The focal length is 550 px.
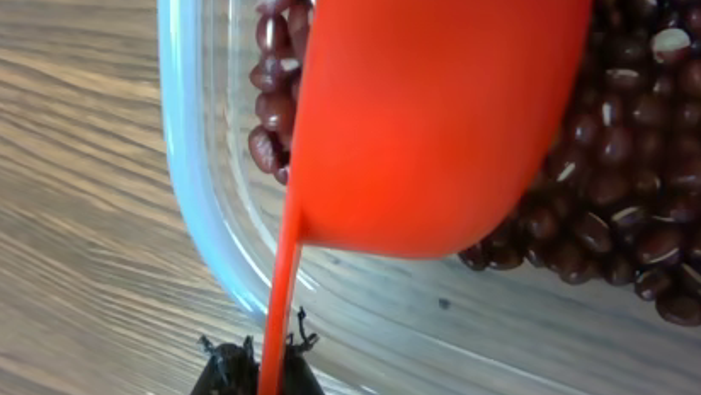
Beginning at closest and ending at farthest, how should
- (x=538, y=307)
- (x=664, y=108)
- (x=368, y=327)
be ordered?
(x=664, y=108)
(x=538, y=307)
(x=368, y=327)

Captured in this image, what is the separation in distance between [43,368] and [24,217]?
87mm

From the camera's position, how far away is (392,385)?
0.189 metres

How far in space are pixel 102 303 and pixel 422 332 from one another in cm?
13.8

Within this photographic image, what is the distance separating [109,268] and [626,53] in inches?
7.64

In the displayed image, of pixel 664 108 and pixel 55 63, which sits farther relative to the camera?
pixel 55 63

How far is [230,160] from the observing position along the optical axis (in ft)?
0.579

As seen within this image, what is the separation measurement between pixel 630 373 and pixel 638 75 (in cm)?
9.0

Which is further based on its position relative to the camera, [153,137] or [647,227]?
[153,137]

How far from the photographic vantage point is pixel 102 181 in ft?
0.661

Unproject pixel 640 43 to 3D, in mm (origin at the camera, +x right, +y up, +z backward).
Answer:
(51, 28, -105)

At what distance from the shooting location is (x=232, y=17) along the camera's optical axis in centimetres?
15.8

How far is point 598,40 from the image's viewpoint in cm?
10.7

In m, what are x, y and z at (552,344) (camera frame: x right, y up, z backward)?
(0.055, -0.041, -0.164)

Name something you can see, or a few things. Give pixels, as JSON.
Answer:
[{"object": "scoop", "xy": [446, 57]}]

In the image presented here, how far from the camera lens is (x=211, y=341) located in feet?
0.699

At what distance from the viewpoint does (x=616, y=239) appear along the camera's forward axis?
0.109m

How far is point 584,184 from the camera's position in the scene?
109mm
